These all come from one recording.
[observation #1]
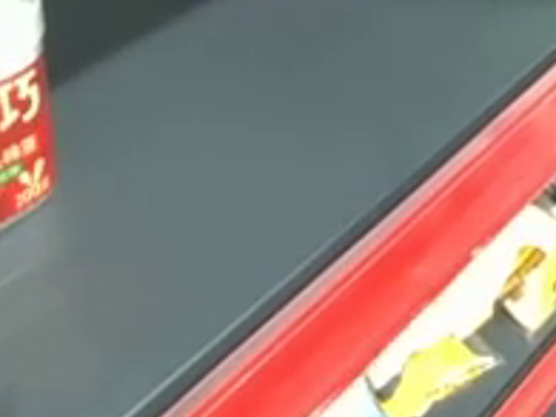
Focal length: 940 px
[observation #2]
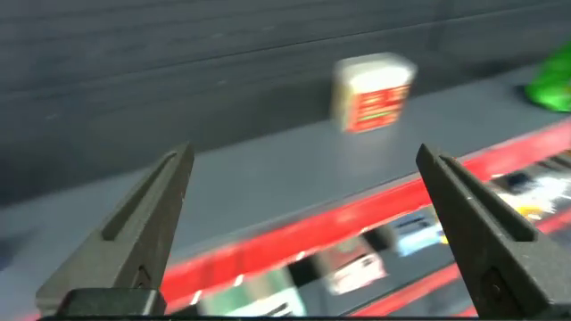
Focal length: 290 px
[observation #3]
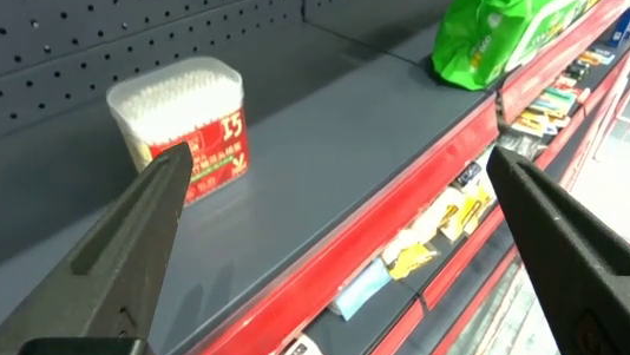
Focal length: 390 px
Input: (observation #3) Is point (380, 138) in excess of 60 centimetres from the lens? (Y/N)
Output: N.
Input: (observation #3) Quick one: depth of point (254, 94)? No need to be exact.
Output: 43 centimetres.
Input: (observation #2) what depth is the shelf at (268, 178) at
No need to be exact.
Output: 36 centimetres.
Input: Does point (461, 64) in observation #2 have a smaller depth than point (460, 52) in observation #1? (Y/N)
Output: N.
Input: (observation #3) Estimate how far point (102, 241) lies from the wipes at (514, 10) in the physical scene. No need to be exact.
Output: 40 centimetres.
